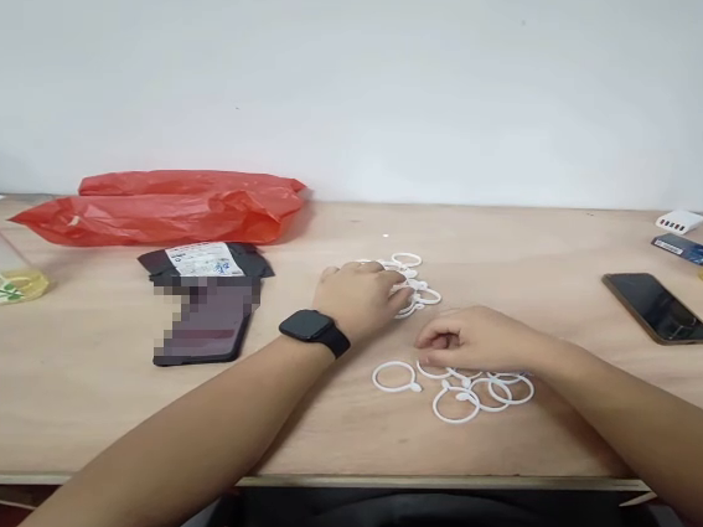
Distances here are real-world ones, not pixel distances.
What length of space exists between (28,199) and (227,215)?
0.469 meters

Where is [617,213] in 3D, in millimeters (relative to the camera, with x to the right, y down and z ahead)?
(518, -131, 676)

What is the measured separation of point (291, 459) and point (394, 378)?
0.124m

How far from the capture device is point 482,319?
1.161ft

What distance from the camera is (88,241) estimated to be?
66.0cm

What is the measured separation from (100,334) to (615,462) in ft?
1.817

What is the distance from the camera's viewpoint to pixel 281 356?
34.1cm

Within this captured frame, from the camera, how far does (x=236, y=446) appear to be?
297mm

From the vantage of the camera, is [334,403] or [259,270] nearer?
[334,403]

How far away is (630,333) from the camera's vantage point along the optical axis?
1.347 ft

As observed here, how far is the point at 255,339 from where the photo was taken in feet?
1.505

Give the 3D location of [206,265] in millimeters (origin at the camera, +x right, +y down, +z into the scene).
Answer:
(-195, 5, 579)

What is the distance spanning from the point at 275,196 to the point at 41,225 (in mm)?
337

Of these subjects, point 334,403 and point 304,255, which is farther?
point 304,255

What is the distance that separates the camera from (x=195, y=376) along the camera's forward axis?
417 millimetres

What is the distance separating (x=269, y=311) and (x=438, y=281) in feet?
0.749

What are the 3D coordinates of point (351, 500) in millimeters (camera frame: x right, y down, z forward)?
(2, 338, 406)

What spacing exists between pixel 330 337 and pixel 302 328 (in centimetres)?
2.9

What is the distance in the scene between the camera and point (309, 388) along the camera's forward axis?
0.355 meters

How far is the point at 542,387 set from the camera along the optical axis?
13.53 inches
